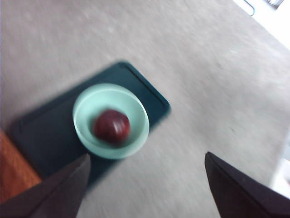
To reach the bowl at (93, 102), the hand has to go left.
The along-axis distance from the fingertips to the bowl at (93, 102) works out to 0.241 m.
